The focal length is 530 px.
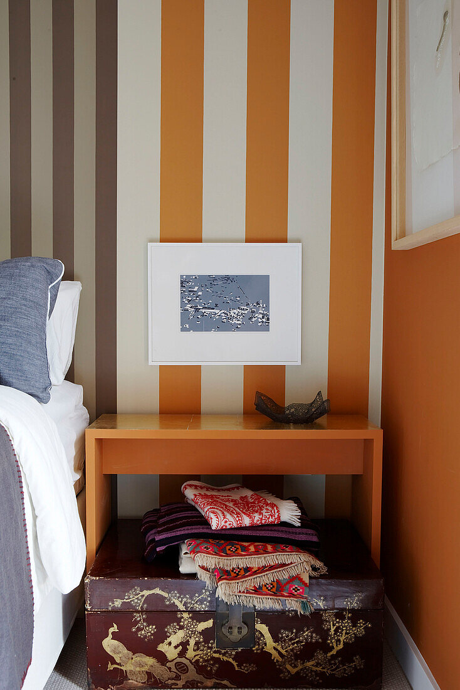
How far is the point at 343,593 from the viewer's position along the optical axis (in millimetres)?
1554

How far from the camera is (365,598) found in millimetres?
1557

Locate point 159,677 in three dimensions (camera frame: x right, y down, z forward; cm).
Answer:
(-21, 100, 158)

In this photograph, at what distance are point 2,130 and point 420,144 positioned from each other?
154 centimetres

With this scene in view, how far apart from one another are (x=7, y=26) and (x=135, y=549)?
1988mm

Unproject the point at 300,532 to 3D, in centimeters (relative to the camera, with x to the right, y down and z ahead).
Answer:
(22, 59, 167)

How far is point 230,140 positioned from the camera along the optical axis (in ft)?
6.63

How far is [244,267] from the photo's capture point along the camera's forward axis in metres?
2.03

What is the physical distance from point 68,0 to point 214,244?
3.53ft

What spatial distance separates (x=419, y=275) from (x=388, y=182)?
52 cm

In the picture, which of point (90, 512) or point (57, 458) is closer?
point (57, 458)

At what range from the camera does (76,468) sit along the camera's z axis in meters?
1.78

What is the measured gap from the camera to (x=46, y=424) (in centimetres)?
144

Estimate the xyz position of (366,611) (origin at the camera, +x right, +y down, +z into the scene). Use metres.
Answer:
(0.40, 0.79, 1.56)

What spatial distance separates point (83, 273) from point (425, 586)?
160cm

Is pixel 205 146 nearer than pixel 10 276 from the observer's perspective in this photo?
No

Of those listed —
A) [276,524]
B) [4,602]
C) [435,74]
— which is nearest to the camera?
[4,602]

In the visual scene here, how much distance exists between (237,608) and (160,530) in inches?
12.8

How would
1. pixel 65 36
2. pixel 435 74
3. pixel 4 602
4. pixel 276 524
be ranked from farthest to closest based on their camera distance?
pixel 65 36, pixel 276 524, pixel 435 74, pixel 4 602

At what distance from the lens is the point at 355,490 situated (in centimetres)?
202

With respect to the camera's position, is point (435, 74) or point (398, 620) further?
point (398, 620)

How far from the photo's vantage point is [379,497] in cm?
175

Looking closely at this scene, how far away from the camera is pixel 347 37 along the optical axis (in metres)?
2.00
